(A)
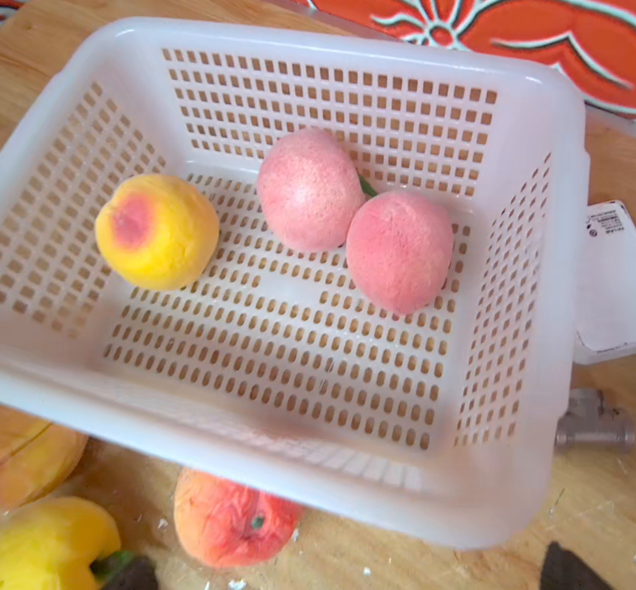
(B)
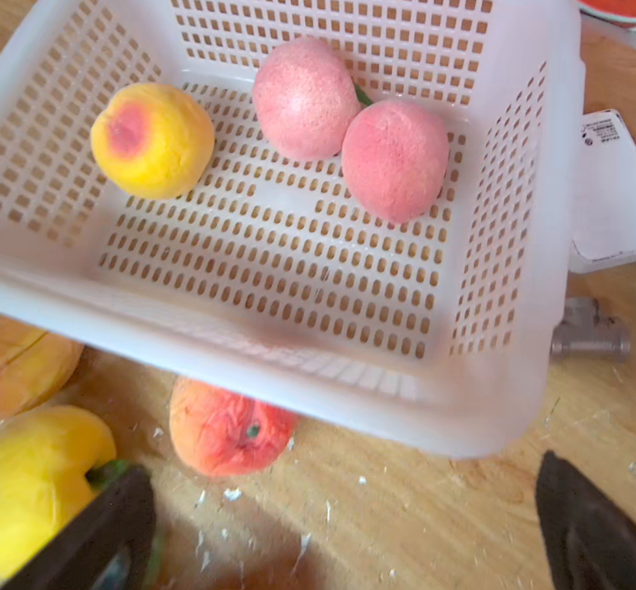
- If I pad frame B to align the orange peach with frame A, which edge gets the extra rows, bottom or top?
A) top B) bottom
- A)
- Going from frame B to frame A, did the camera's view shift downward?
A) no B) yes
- A)
